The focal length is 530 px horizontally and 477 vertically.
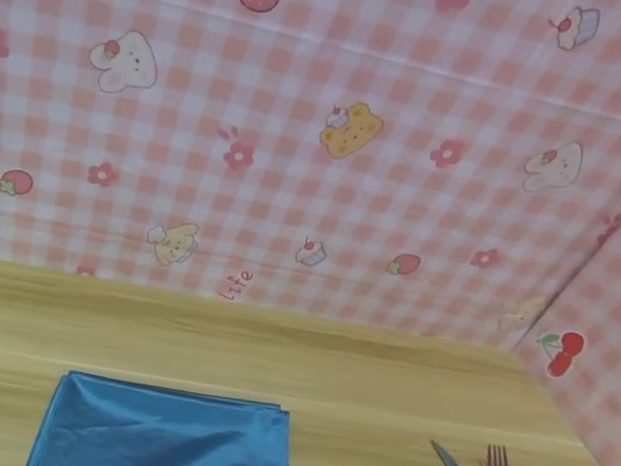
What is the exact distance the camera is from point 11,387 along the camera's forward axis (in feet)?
1.51

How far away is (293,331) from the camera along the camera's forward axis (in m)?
0.72

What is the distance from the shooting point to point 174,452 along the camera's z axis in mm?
475

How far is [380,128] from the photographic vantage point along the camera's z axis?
0.64 m

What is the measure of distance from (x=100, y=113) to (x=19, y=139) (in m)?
0.10

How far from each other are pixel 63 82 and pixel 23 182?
0.14 metres

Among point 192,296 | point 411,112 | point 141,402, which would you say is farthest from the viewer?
point 192,296

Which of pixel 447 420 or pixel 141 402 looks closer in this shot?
pixel 141 402

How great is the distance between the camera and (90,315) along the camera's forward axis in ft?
1.94

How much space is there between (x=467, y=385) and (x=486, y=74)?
0.43 metres

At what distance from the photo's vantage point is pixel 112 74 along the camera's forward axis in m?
0.54

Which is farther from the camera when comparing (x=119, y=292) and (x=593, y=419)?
(x=593, y=419)

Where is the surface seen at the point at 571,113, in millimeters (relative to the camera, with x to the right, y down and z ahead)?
(269, -139, 674)

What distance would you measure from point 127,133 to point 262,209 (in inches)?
7.57

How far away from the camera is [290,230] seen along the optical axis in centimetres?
69.4

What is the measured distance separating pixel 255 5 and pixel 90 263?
1.290 feet

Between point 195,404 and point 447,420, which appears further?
point 447,420

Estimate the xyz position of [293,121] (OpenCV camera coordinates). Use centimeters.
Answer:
(-2.0, -13.6, 61.0)

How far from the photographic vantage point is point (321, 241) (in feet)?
2.34

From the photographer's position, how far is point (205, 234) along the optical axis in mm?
674

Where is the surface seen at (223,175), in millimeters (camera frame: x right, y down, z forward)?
(-101, -76, 626)

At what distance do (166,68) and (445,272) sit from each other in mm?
465

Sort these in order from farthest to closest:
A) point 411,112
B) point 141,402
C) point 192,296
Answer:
point 192,296 > point 411,112 > point 141,402
